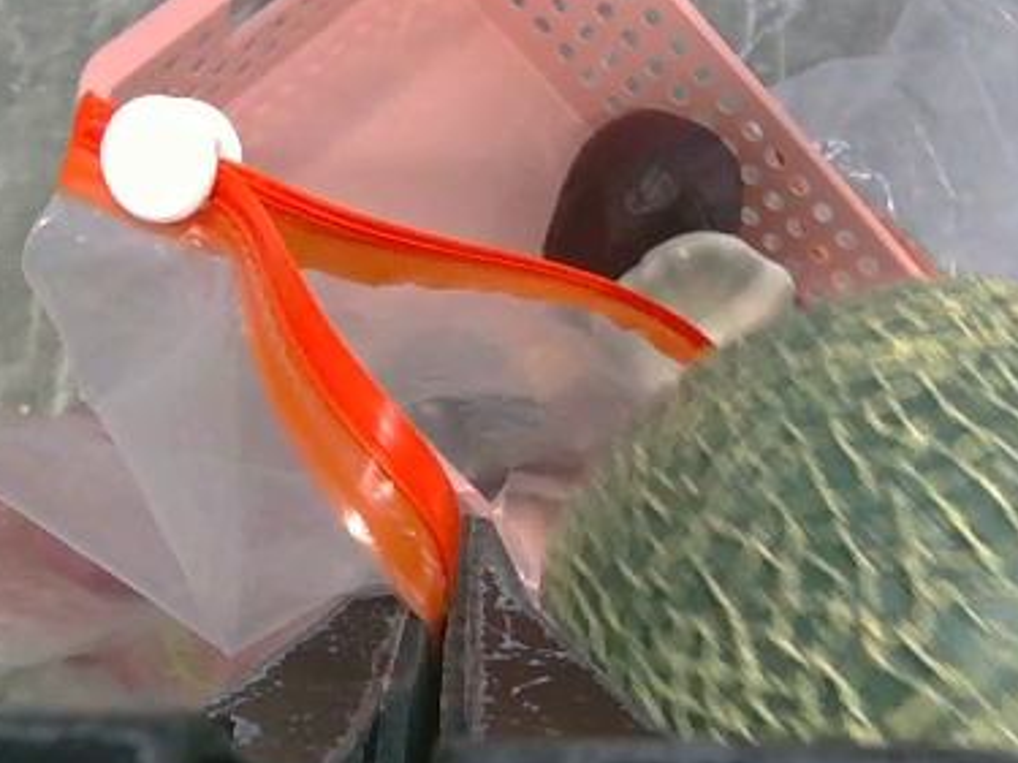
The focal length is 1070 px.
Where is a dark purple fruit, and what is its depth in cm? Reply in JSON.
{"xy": [655, 177], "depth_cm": 40.4}
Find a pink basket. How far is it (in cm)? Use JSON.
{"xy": [413, 50], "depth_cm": 44.5}
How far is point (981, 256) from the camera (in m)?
0.572
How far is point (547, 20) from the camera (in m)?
0.445
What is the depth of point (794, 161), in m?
0.423
